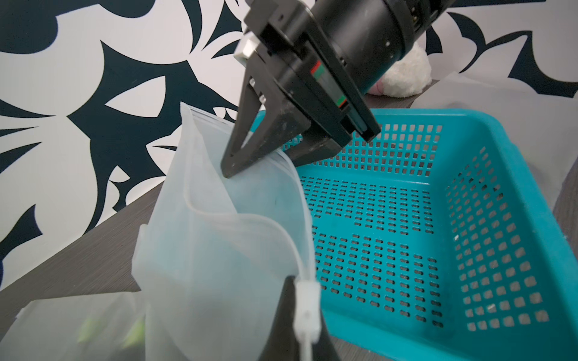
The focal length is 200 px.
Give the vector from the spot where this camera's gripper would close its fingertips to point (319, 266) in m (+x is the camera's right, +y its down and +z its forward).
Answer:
(0.032, 0.064, 0.169)

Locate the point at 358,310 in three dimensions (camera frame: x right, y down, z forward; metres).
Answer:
(0.072, 0.143, 0.226)

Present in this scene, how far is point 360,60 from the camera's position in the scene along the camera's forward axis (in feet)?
0.369

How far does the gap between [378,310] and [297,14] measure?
0.263m

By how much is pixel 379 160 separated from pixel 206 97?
419 millimetres

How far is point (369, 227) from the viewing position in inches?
11.26

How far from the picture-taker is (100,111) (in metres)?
0.375

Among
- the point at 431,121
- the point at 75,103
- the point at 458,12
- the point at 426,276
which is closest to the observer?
the point at 426,276

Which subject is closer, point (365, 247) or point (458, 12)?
point (365, 247)

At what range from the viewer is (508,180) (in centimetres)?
18.6

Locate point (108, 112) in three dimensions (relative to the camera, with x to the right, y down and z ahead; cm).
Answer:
(-35.3, -10.8, 38.3)

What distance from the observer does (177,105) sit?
0.456m

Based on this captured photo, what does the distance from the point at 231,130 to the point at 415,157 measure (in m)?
0.270

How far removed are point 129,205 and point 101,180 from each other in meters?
0.069

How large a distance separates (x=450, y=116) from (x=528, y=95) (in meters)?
0.329

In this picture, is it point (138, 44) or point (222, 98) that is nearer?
point (138, 44)

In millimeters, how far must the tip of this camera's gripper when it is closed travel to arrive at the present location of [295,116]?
80

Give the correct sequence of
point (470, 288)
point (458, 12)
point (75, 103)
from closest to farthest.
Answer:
1. point (470, 288)
2. point (75, 103)
3. point (458, 12)

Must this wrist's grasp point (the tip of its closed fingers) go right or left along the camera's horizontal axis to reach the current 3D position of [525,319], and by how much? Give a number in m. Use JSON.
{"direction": "right", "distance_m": 0.163}

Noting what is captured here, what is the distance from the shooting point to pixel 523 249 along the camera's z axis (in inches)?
6.19

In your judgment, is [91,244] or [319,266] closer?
[319,266]

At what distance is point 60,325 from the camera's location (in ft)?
0.908

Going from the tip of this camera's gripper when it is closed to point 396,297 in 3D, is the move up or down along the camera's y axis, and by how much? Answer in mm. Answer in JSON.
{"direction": "down", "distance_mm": 80}

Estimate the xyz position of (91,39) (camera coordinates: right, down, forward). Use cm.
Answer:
(-34.0, -21.0, 33.7)

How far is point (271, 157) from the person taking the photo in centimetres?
14.3

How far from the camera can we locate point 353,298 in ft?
0.767

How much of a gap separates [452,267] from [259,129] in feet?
0.851
